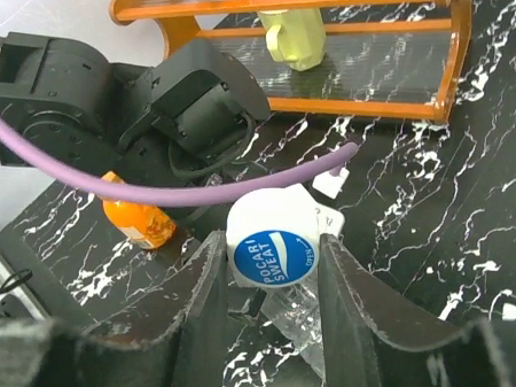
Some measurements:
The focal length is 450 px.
Q1. Estimate how far from the lens the white bottle cap at (272, 231) is.
A) 825 mm
B) 126 mm
C) 441 mm
D) 236 mm
A1. B

Q2. Width of the white bottle cap at (272, 231) greater than 40 mm?
A) No
B) Yes
A2. A

Q3. Estimate how far from the lens the blue label is.
A) 207 mm
B) 131 mm
A3. B

